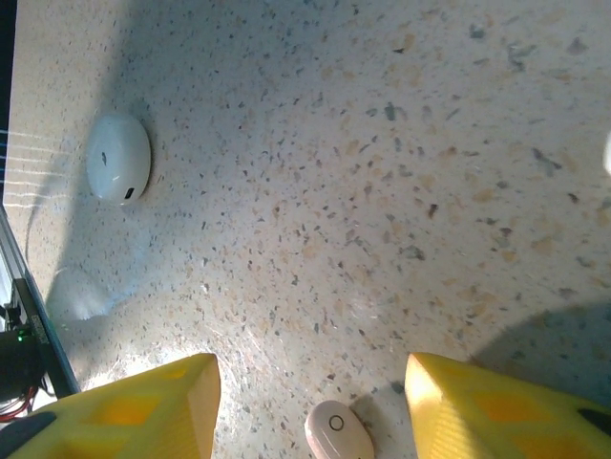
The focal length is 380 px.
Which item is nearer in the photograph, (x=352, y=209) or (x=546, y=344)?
(x=546, y=344)

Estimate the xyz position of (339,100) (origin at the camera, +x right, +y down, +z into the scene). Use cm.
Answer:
(1.0, -4.0, 11.3)

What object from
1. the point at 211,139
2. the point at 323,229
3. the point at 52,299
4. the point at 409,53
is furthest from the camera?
the point at 52,299

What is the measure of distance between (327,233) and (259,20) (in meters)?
0.09

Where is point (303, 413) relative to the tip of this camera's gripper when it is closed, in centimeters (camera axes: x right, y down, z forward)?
(-0.3, 2.6, 3.2)

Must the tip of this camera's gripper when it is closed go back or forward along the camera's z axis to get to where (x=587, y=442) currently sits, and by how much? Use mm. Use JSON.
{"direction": "back", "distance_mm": 38}

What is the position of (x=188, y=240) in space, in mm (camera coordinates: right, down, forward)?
(-55, 3, 173)

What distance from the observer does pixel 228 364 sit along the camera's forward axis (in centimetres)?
15.2

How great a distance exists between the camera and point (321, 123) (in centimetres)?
11.8

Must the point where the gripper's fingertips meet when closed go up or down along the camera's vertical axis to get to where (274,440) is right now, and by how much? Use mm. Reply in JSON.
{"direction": "down", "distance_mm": 40}

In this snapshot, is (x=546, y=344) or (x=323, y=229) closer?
(x=546, y=344)

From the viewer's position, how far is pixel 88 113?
0.27 m

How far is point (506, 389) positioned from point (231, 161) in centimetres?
12.0

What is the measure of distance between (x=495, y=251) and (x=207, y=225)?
0.381 ft

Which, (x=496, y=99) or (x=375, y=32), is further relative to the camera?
(x=375, y=32)

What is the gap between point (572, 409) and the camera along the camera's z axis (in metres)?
0.06

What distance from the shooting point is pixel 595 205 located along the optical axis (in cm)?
7.1

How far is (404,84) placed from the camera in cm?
9.8

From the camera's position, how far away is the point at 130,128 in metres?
0.19

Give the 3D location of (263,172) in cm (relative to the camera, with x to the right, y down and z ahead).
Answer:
(-1.6, -2.2, 13.7)

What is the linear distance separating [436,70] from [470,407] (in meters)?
0.08

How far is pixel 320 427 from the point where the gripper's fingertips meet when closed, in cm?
2.1

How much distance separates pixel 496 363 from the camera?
0.08 meters

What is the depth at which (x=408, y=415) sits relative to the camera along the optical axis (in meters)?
0.10

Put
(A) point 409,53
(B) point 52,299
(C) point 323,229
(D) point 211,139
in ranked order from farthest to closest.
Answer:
(B) point 52,299
(D) point 211,139
(C) point 323,229
(A) point 409,53

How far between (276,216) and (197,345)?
3.07 inches

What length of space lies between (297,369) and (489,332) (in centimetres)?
6.5
